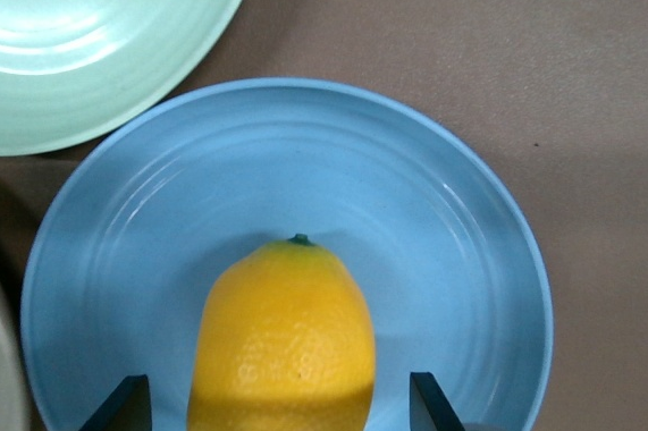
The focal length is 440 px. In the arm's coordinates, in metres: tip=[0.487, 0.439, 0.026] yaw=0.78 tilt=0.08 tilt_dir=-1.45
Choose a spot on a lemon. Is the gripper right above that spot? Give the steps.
Lemon: pixel (282, 389)
Where the gripper would land: (280, 381)
Gap right in the image: about 0.005 m
Gap up in the image: about 0.021 m
Image right, in the arm's axes = (cos(yaw), sin(yaw)) = (cos(0.78), sin(0.78)) = (0.711, 0.703)
Image up, in the arm's axes = (-sin(yaw), cos(yaw)) = (-0.703, 0.711)
Move = gap right * image right + gap up * image up = 0.005 * (0.711, 0.703) + 0.021 * (-0.703, 0.711) = (-0.011, 0.018) m
Target = tip + move = (0.487, 0.439) + (-0.011, 0.018) = (0.476, 0.457) m
Length of the move = sqrt((-0.011)^2 + 0.018^2) = 0.021 m
Lined up (within 0.02 m)? 0.021 >= 0.02, so no
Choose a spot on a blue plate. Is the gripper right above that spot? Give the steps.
Blue plate: pixel (236, 166)
Where the gripper would land: (280, 381)
Gap right in the image: about -0.015 m
Gap up in the image: about 0.080 m
Image right, in the arm's axes = (cos(yaw), sin(yaw)) = (cos(0.78), sin(0.78)) = (0.711, 0.703)
Image up, in the arm's axes = (-sin(yaw), cos(yaw)) = (-0.703, 0.711)
Move = gap right * image right + gap up * image up = -0.015 * (0.711, 0.703) + 0.080 * (-0.703, 0.711) = (-0.067, 0.046) m
Target = tip + move = (0.487, 0.439) + (-0.067, 0.046) = (0.420, 0.485) m
Length of the move = sqrt((-0.067)^2 + 0.046^2) = 0.081 m
Lined up (within 0.02 m)? 0.081 >= 0.02, so no
